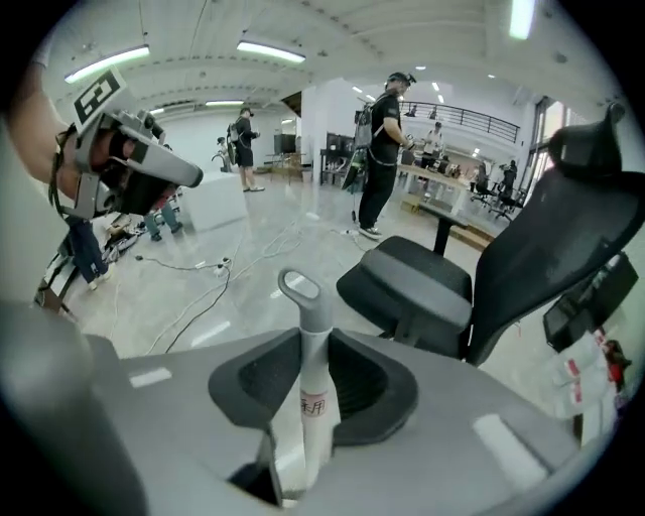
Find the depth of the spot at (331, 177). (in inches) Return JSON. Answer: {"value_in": 149.1}
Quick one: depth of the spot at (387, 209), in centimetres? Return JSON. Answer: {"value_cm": 242.7}
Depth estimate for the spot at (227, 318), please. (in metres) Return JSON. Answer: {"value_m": 0.823}
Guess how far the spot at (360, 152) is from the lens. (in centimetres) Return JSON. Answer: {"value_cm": 123.9}
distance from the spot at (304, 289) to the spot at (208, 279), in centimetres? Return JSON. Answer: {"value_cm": 80.2}
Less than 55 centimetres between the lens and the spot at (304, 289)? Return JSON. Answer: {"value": false}
